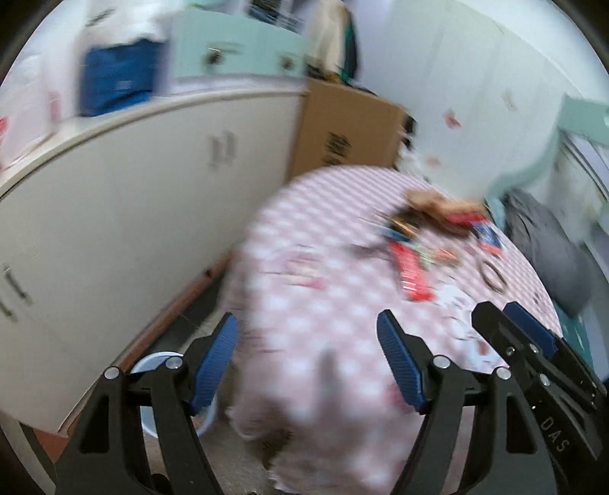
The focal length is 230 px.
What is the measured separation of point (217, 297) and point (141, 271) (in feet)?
1.330

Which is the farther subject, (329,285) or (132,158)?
(132,158)

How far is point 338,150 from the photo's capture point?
1014 millimetres

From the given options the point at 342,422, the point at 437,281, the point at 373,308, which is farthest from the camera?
the point at 437,281

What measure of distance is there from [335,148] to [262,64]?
51.6 cm

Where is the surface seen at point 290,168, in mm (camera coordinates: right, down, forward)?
(-80, -453, 1178)

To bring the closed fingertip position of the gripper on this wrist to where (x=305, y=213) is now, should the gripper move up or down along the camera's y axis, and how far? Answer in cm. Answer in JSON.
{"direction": "up", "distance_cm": 8.4}

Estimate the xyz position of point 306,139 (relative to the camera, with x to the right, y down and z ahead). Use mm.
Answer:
(2, -556, 1047)

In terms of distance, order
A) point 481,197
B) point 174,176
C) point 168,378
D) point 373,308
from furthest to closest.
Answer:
1. point 481,197
2. point 174,176
3. point 373,308
4. point 168,378

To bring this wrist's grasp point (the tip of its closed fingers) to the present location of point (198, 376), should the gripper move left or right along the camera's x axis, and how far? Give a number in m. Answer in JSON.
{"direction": "left", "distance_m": 0.037}

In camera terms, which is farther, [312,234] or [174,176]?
[174,176]

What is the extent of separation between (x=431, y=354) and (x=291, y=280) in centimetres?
14.1

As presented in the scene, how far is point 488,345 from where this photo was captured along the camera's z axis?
0.603 feet

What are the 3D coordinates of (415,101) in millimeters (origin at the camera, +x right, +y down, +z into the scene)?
(746, -1044, 1220)

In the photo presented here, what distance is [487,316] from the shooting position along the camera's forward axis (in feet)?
0.354

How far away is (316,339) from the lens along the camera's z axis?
0.544 feet

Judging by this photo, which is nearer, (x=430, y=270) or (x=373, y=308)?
(x=373, y=308)

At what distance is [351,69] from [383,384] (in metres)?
1.456

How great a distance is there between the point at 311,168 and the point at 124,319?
3.469 ft

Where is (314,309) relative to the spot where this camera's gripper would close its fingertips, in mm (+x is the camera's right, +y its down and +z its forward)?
(7, 10, 55)

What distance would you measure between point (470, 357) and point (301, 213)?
24.9 centimetres

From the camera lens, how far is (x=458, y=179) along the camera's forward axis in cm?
140.0

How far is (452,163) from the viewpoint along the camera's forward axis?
135.8 centimetres

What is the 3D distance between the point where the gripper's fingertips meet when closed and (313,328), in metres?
0.048

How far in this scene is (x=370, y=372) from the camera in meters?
0.153

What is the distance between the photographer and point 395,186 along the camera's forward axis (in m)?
0.410

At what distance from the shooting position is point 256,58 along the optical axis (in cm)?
65.0
